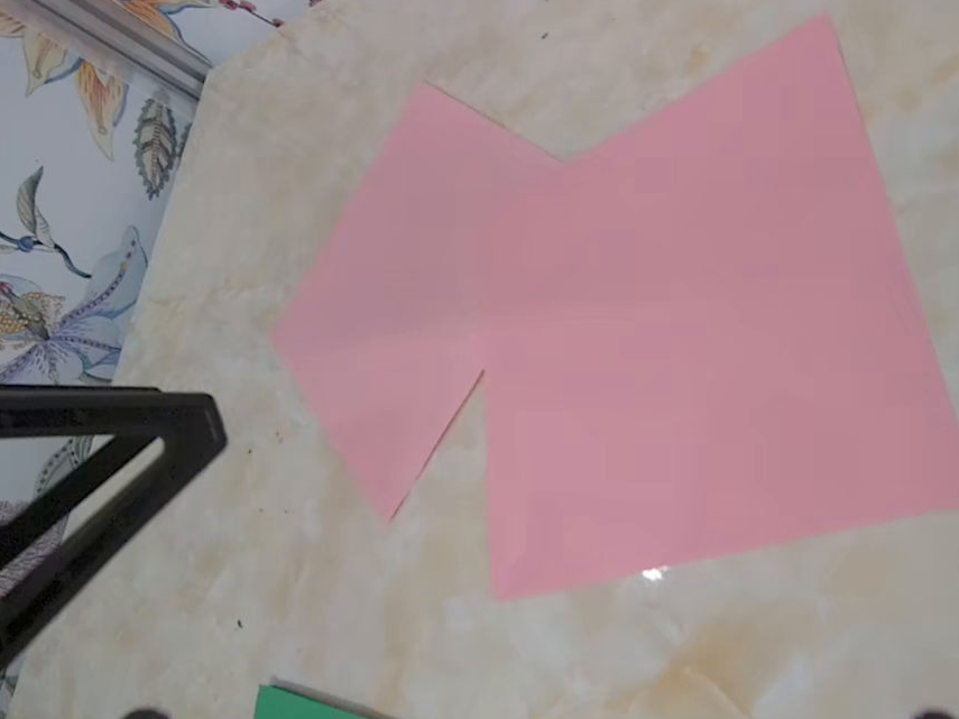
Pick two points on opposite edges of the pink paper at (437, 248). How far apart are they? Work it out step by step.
True size ≈ 18.8 cm
Edges: (327, 434), (508, 131)
Size in the image = √((508 − 327)² + (434 − 131)²) = 353 px
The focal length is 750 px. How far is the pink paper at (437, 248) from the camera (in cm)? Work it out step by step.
Distance = focal length × true size / size in the image = 750 × 18.8 / 353 = 39.9 cm
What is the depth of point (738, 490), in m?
0.266
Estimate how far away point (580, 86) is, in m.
0.389
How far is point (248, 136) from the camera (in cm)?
63.3
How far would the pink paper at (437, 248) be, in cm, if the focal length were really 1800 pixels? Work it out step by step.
Distance = focal length × true size / size in the image = 1800 × 18.8 / 353 = 95.9 cm
